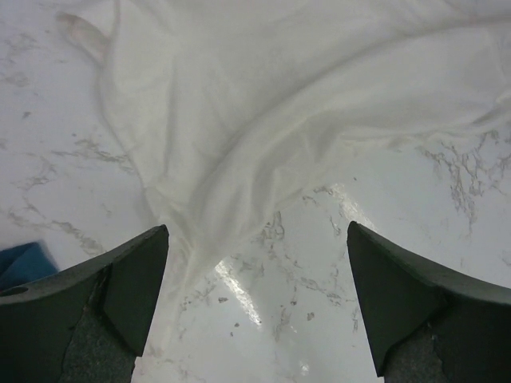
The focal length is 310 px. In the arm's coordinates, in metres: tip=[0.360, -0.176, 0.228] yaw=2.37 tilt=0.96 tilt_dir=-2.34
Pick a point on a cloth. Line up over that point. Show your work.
Cloth: at (238, 101)
Going straight down, the gripper lands at: (260, 223)
Error right in the picture ≈ -0.025 m
Error up in the picture ≈ 0.145 m
Picture right, in the arm's axes = (cos(yaw), sin(yaw)) = (cos(2.37), sin(2.37)) = (-0.717, 0.697)
Picture up, in the arm's axes = (-sin(yaw), cos(yaw)) = (-0.697, -0.717)
Move = error right * picture right + error up * picture up = -0.025 * (-0.717, 0.697) + 0.145 * (-0.697, -0.717) = (-0.083, -0.121) m
New position = tip + move = (0.360, -0.176) + (-0.083, -0.121) = (0.277, -0.297) m
Distance to move = sqrt((-0.083)^2 + (-0.121)^2) = 0.147 m
Lined up to begin with (within 0.02 m)? 0.147 >= 0.02, so no
